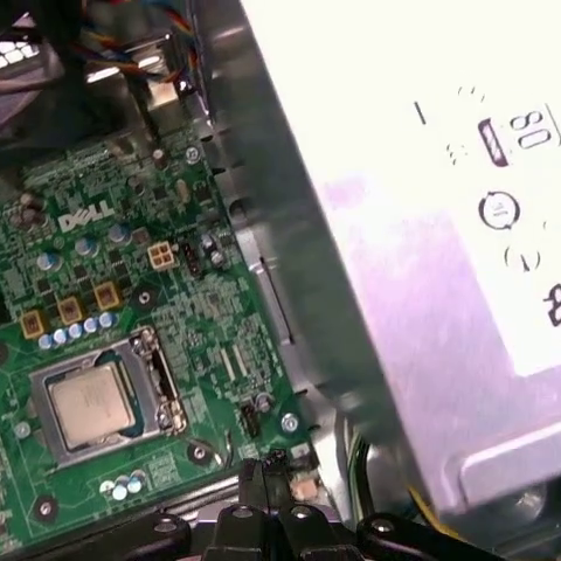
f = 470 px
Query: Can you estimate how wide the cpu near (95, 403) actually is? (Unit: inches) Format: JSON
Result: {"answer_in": 1.3}
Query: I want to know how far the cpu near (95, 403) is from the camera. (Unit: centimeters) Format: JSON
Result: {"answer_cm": 20.7}
